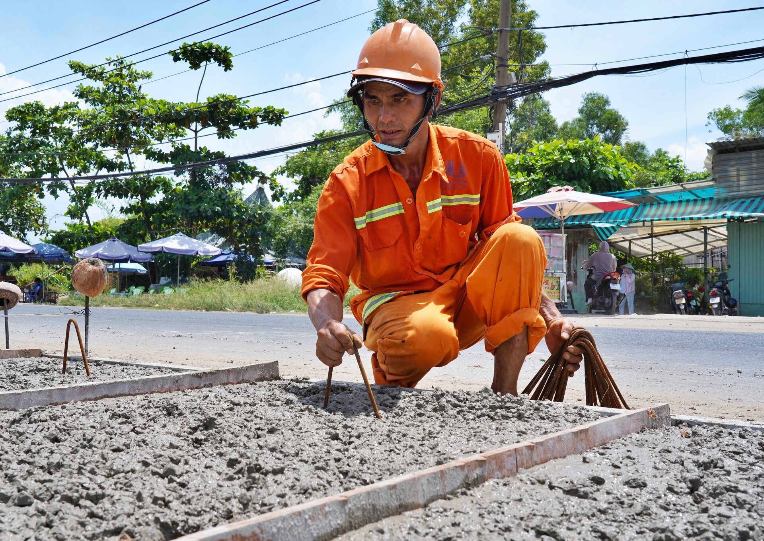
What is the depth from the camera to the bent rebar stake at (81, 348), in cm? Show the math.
Opposite edges: (68, 320), (64, 373)
Actual size parallel to the image plane ≈ 29.0 cm
Apparent size = √((68 − 64)² + (373 − 320)²) = 53 px
Focal length ≈ 670 px
Depth = focal length × actual size ÷ apparent size = 670 × 29.0 ÷ 53 = 366.6 cm
